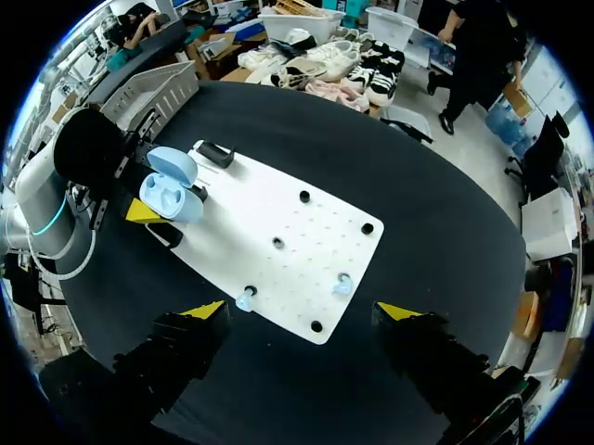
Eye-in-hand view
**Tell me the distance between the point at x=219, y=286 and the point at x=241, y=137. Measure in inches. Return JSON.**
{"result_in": 8}

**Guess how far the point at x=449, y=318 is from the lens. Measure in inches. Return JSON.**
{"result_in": 8}

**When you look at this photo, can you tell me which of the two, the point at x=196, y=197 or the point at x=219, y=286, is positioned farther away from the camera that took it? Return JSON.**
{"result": "point at x=219, y=286"}

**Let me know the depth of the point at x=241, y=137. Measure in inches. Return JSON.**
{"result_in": 10}

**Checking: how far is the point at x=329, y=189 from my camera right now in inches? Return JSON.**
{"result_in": 9}

